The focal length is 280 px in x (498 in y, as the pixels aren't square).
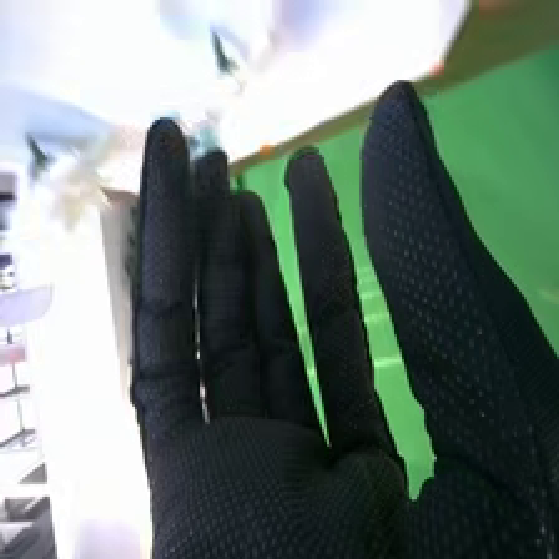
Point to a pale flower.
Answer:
[76, 185]

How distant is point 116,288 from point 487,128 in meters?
2.852

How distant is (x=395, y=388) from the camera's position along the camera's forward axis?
1.119 metres

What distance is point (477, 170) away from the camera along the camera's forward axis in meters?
0.963

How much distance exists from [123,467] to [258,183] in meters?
2.296

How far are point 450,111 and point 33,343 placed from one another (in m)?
3.578

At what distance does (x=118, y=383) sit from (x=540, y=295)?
2.948 meters

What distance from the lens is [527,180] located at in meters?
0.930

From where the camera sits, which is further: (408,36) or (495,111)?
(495,111)

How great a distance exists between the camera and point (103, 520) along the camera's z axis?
268.0 cm

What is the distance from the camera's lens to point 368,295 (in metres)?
1.128

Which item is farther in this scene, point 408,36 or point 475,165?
point 475,165

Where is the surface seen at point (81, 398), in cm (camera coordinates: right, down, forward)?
(-192.2, 64.8, 267.1)

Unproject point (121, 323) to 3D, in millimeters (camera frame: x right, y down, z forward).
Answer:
(-1534, 244, 2669)

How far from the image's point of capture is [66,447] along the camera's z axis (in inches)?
107.91

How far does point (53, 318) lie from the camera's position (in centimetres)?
268.3

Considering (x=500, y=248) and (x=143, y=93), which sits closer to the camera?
(x=143, y=93)

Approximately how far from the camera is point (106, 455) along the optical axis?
264.3 cm
